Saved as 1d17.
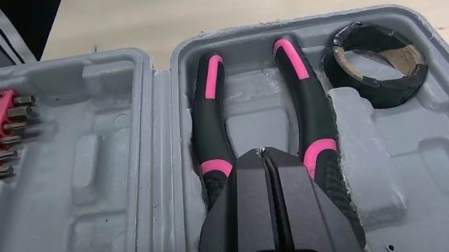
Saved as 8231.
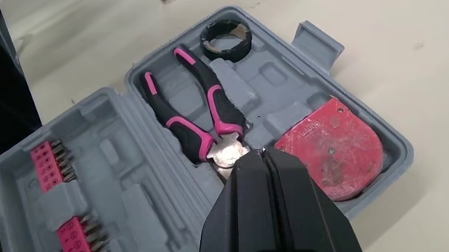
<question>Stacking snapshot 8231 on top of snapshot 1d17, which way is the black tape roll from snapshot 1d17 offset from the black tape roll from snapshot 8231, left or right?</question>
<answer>right</answer>
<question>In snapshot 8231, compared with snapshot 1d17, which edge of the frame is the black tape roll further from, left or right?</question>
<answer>right</answer>
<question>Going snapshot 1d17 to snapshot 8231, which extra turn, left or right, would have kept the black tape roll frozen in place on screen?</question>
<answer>left</answer>
